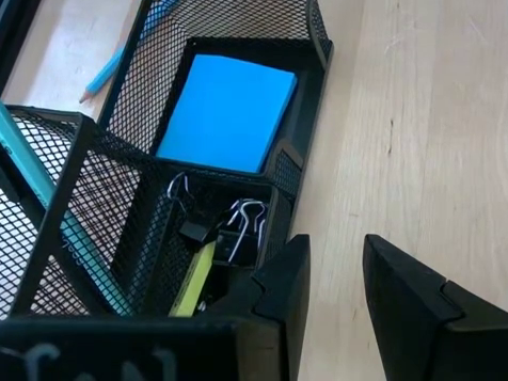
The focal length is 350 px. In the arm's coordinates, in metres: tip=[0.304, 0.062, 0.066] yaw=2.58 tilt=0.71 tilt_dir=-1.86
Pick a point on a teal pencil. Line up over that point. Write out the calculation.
Teal pencil: pixel (32, 179)
Spot straight below the gripper: (355, 276)
Error right in the image ≈ -0.124 m
Error up in the image ≈ 0.034 m
Image right, in the arm's axes = (cos(yaw), sin(yaw)) = (cos(2.58), sin(2.58)) = (-0.846, 0.533)
Image up, in the arm's axes = (-sin(yaw), cos(yaw)) = (-0.533, -0.846)
Move = error right * image right + error up * image up = -0.124 * (-0.846, 0.533) + 0.034 * (-0.533, -0.846) = (0.087, -0.095) m
Goal = tip + move = (0.304, 0.062) + (0.087, -0.095) = (0.391, -0.033) m
Length of the move = sqrt(0.087^2 + (-0.095)^2) = 0.129 m
Lined up already (within 0.02 m)? 0.129 >= 0.02, so no
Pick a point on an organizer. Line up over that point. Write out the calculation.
Organizer: pixel (278, 172)
Spot straight below the gripper: (355, 276)
Error right in the image ≈ -0.033 m
Error up in the image ≈ 0.048 m
Image right, in the arm's axes = (cos(yaw), sin(yaw)) = (cos(2.58), sin(2.58)) = (-0.846, 0.533)
Image up, in the arm's axes = (-sin(yaw), cos(yaw)) = (-0.533, -0.846)
Move = error right * image right + error up * image up = -0.033 * (-0.846, 0.533) + 0.048 * (-0.533, -0.846) = (0.002, -0.058) m
Goal = tip + move = (0.304, 0.062) + (0.002, -0.058) = (0.306, 0.004) m
Length of the move = sqrt(0.002^2 + (-0.058)^2) = 0.058 m
Lined up already (within 0.02 m)? 0.058 >= 0.02, so no
